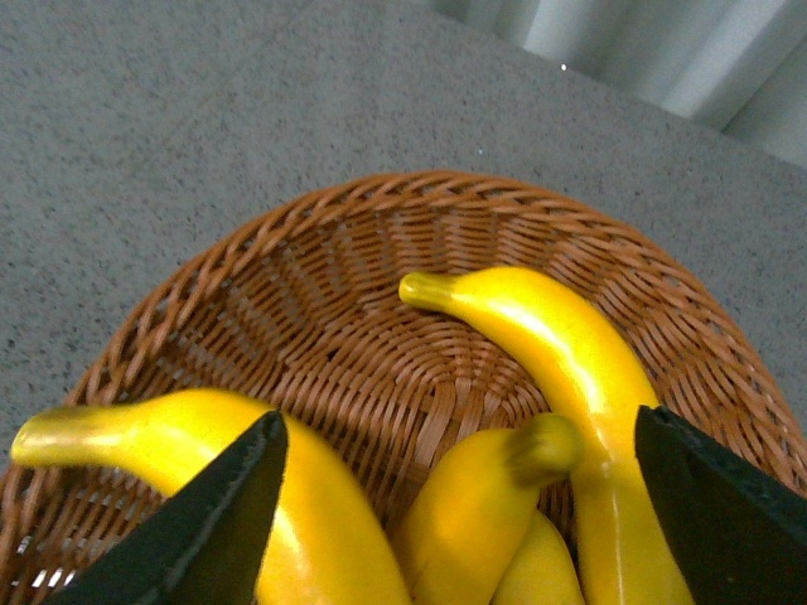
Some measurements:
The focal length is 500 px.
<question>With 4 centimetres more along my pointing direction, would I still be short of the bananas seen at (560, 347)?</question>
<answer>yes</answer>
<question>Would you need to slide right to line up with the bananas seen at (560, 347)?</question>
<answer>yes</answer>
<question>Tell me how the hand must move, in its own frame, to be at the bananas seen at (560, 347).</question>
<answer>5.6 centimetres right; 4.7 centimetres down; 9.5 centimetres forward</answer>
